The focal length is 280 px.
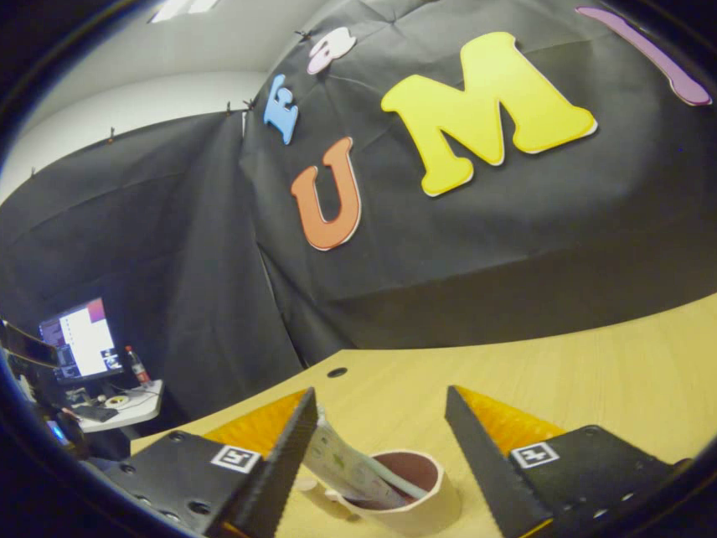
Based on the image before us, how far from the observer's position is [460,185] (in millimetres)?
433

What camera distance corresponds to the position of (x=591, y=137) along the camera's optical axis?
0.774 feet

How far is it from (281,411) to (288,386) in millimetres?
625

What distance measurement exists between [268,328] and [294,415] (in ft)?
3.386

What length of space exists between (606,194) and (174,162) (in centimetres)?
154.1

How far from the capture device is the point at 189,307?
958mm

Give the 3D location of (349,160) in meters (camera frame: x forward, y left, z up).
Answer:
(0.646, 0.028, 0.315)

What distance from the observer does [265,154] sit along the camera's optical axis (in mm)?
1027

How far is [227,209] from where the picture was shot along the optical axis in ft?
3.646

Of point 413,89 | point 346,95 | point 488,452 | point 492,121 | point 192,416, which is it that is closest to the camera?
point 488,452

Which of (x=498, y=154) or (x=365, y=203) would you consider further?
(x=365, y=203)

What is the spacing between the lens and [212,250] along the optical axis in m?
1.045

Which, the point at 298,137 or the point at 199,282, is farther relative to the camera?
the point at 199,282

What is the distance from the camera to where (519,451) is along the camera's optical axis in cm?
5.9

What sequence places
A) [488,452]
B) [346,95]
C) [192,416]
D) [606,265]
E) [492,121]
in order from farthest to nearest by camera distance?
[192,416] → [346,95] → [492,121] → [606,265] → [488,452]

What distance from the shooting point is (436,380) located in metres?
0.425

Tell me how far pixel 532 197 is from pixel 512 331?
0.923 ft

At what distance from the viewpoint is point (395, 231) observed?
0.569m

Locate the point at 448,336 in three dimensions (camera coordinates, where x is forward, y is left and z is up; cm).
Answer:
(55.0, -19.4, -16.7)

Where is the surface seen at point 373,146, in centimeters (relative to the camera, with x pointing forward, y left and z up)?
(57.3, -3.0, 32.4)

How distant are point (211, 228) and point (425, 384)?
108.9cm

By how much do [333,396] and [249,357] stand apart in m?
0.642

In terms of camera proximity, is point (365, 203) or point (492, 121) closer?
point (492, 121)
